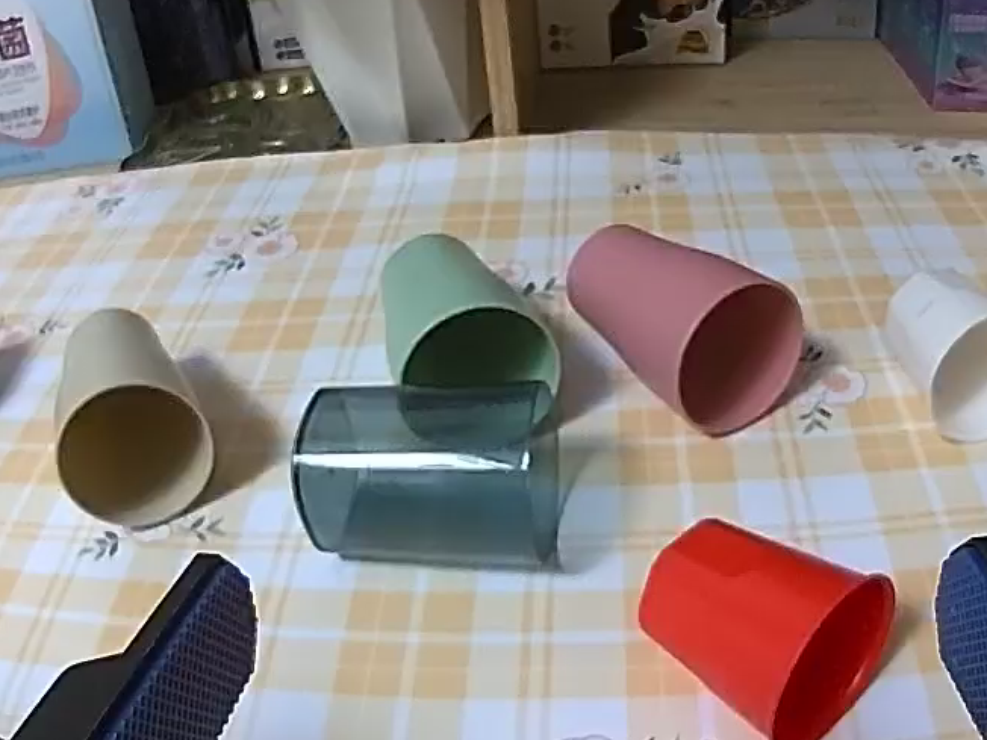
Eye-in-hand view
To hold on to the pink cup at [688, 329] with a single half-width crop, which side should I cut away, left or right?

Left.

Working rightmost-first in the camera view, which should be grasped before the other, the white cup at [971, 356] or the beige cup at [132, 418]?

The white cup.

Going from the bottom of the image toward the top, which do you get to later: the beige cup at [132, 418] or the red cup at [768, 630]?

The beige cup.

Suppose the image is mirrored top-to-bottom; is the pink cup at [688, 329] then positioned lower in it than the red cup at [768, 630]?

Yes.

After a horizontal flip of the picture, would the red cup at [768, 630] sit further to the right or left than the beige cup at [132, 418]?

Left.

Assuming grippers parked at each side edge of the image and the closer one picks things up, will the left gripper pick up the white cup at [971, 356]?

No.

